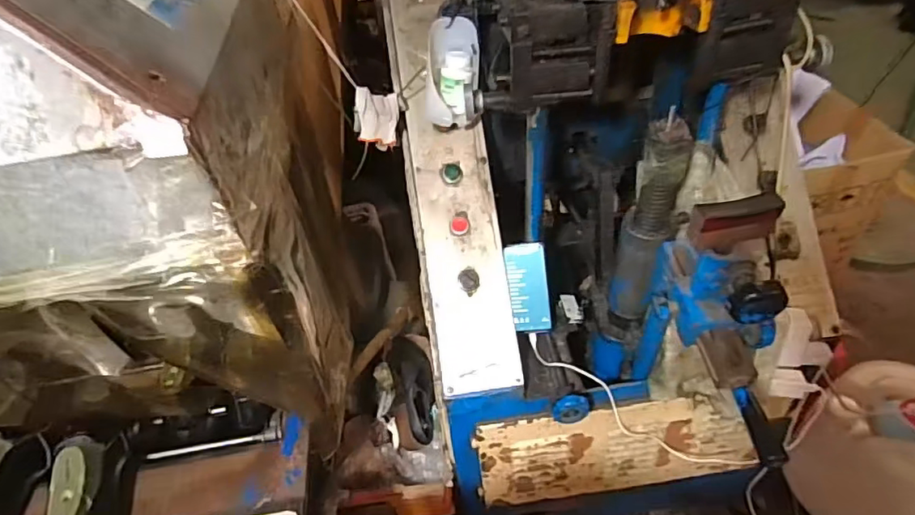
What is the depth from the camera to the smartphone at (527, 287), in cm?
95.3
